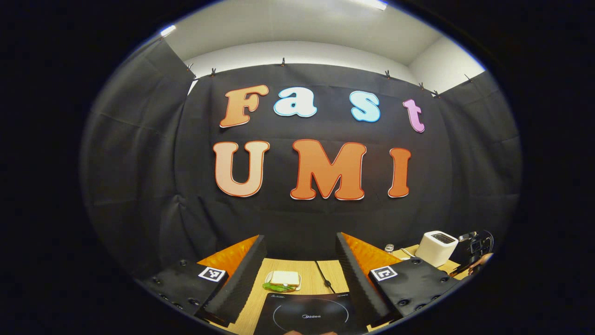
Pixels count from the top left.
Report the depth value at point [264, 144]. Point [264, 144] is at a depth of 72.5 centimeters.
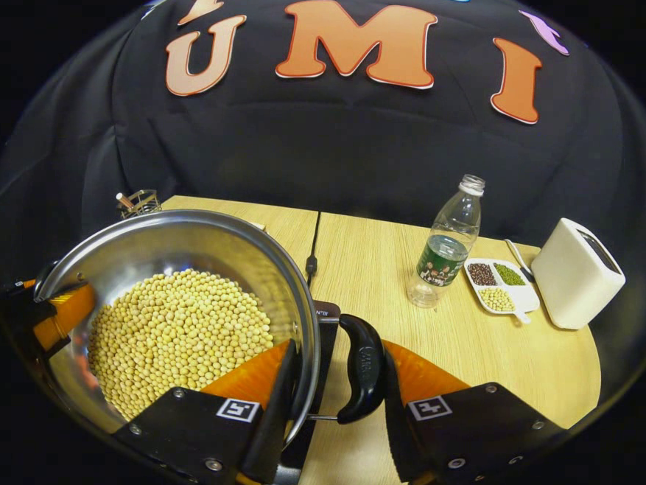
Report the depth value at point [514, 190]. Point [514, 190] is at a depth of 50.9 centimeters.
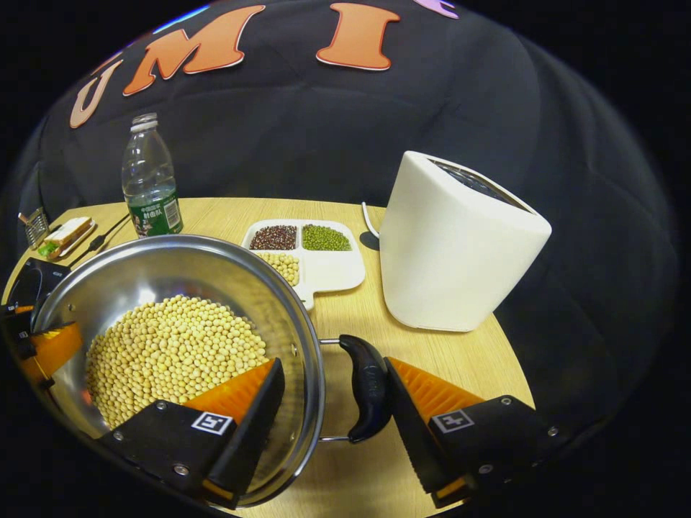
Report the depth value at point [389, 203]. Point [389, 203] is at a depth of 34.1 centimeters.
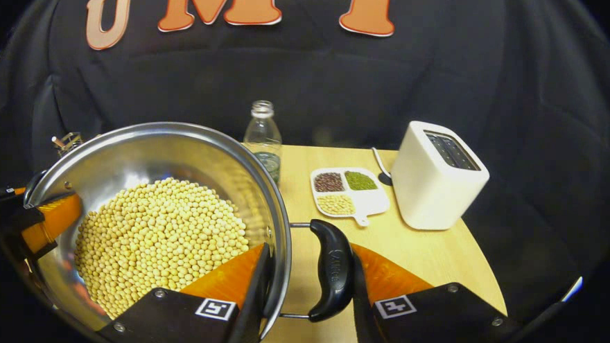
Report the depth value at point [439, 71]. Point [439, 71] is at a depth of 57.7 centimeters.
